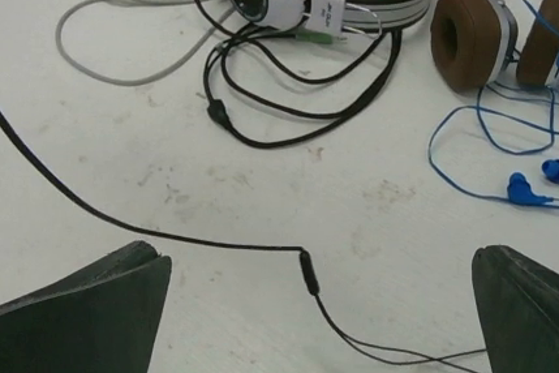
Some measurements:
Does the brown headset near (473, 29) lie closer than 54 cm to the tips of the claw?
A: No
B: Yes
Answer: B: Yes
